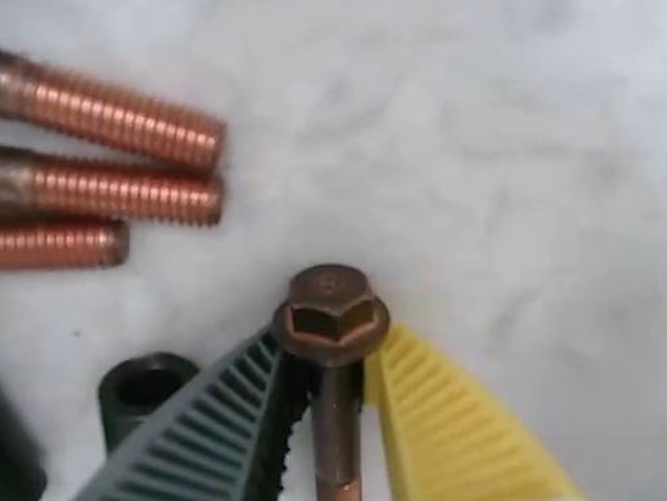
Could you work out the distance between the desk at 586,109 and the bolt at 333,318? I need it in inches.
2.3 inches
From where this photo was taken, how far away is point 284,270? I need it in inches.
4.9 inches
Straight-line distance, point 563,302 to point 42,302? I need it in inches.
4.2 inches
